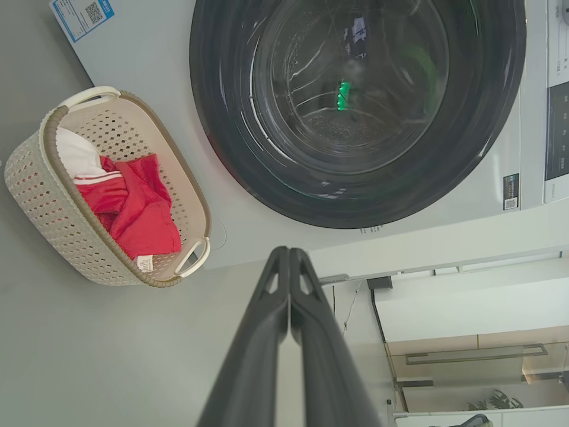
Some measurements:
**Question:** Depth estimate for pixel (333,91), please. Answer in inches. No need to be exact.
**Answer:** Around 18 inches

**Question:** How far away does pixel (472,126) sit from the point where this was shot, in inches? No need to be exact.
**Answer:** Around 16 inches

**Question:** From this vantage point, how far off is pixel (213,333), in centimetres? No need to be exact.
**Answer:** Around 74 centimetres

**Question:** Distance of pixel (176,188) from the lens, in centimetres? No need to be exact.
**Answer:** Around 53 centimetres

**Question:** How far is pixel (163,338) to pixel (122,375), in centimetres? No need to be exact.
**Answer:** Around 11 centimetres

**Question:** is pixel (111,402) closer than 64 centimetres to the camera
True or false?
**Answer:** True

